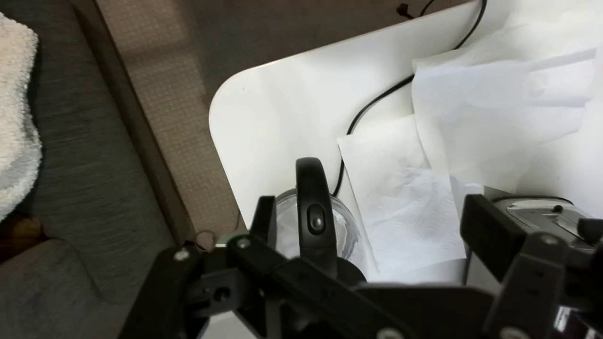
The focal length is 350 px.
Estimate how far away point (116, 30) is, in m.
1.122
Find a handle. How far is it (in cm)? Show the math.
Position in the image: (314, 208)
Edges: (298, 218), (333, 217)
Size in the image = sqrt((333 - 298)^2 + (218 - 217)^2) = 35 px
Physical size ≈ 3.7 cm
Distance from the camera = focal length * physical size / size in the image = 350 * 3.7 / 35 = 37.0 cm
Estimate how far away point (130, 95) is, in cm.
108.1
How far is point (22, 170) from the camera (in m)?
0.762
